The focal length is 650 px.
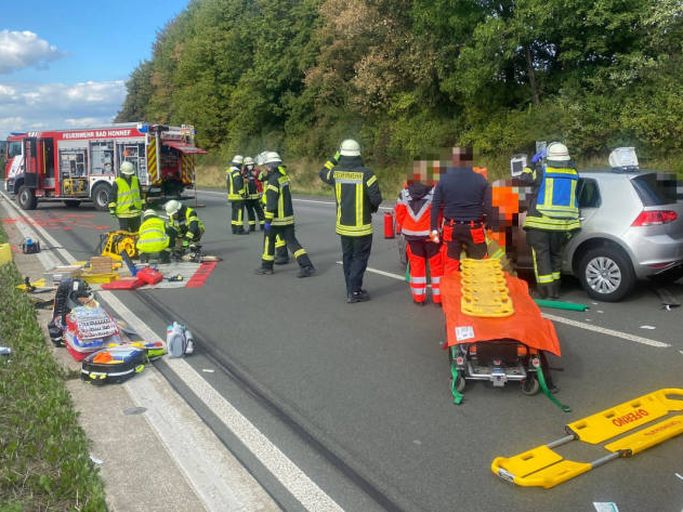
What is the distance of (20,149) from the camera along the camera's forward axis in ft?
83.3

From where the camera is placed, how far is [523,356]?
505 centimetres

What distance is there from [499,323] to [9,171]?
83.7 ft

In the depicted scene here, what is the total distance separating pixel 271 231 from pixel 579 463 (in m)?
7.23

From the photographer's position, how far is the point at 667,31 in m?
19.2

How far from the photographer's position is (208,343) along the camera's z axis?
6704 mm

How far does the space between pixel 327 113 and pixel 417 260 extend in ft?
95.4

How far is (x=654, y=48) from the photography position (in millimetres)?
19663

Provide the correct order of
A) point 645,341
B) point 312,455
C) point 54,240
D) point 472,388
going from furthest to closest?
point 54,240, point 645,341, point 472,388, point 312,455

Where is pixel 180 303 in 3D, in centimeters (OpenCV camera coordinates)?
(-213, 63, 858)

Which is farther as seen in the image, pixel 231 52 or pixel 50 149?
pixel 231 52

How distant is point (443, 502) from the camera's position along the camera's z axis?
11.7 feet

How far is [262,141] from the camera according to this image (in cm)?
4424

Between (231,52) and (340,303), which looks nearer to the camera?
(340,303)

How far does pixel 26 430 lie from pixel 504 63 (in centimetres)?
2176

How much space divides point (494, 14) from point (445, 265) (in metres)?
18.0

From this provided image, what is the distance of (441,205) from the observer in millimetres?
7396

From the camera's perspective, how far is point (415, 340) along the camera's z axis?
21.6 feet

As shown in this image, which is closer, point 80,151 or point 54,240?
point 54,240

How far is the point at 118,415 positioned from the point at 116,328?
1660mm

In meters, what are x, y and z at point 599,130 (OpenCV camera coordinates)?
(7.96, -3.88, 20.01)

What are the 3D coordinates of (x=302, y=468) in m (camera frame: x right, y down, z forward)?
(-0.24, 1.30, 4.00)

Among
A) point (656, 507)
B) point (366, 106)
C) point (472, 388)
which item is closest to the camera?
point (656, 507)
